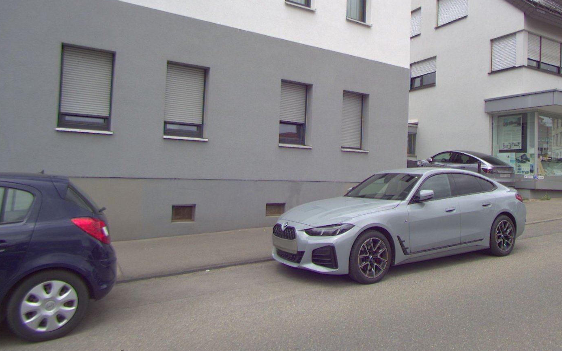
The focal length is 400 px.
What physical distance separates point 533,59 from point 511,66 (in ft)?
4.50

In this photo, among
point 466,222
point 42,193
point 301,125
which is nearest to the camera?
point 42,193

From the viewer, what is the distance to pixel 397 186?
726 cm

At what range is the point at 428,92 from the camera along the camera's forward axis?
19.2 m

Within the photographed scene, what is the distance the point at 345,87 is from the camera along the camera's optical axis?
33.5ft

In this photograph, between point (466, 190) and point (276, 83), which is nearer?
point (466, 190)

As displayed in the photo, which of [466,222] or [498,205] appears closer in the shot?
[466,222]

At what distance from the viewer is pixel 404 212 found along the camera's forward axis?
5440mm

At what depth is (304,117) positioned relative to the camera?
9823 mm

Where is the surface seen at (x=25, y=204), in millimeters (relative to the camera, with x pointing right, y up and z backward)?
(-2255, -241, -3782)

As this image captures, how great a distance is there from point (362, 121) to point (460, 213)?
4962mm

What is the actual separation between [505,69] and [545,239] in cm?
1044

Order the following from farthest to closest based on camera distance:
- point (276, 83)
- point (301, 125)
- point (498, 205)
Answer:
1. point (301, 125)
2. point (276, 83)
3. point (498, 205)

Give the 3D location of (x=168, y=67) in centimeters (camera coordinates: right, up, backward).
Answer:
(-231, 215, -837)

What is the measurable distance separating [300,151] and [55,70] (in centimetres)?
510

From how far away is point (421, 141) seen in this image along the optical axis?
771 inches

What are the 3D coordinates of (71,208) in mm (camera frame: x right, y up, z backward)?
(-1996, -293, -4044)

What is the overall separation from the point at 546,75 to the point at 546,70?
18 centimetres

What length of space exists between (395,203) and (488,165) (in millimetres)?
10471

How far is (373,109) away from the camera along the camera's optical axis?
1053 centimetres

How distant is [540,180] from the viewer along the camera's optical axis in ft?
48.2

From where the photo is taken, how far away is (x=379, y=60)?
34.6 feet
